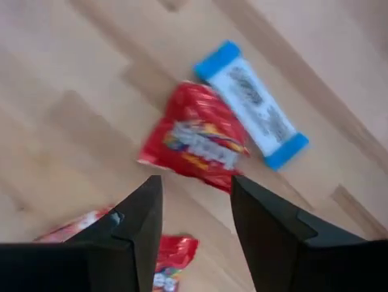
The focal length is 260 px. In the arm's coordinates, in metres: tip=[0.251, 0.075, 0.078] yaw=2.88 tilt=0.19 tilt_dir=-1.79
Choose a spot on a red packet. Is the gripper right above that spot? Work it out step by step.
Red packet: at (196, 146)
Spot straight below the gripper: (193, 154)
Error right in the image ≈ 0.002 m
Error up in the image ≈ 0.005 m
Image right, in the arm's axes = (cos(yaw), sin(yaw)) = (cos(2.88), sin(2.88)) = (-0.966, 0.259)
Image up, in the arm's axes = (-sin(yaw), cos(yaw)) = (-0.259, -0.966)
Move = error right × image right + error up × image up = 0.002 × (-0.966, 0.259) + 0.005 × (-0.259, -0.966) = (-0.003, -0.004) m
New position = tip + move = (0.251, 0.075) + (-0.003, -0.004) = (0.248, 0.071) m
Length of the move = √((-0.003)² + (-0.004)²) = 0.005 m
Lined up (within 0.02 m)? 0.005 < 0.02, so yes
